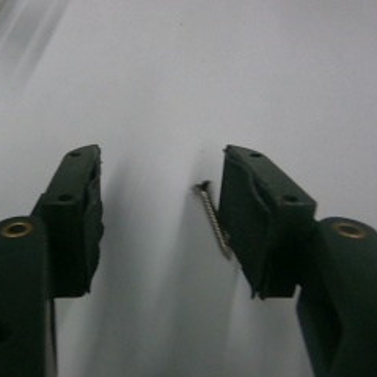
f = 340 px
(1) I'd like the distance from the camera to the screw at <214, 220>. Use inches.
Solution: Approx. 4.3 in
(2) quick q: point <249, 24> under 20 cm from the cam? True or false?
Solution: True
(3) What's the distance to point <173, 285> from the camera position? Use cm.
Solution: Approx. 10.0 cm
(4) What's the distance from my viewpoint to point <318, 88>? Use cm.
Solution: Approx. 13.9 cm
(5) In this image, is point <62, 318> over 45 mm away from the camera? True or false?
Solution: True
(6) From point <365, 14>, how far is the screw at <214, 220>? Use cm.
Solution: Approx. 12.0 cm
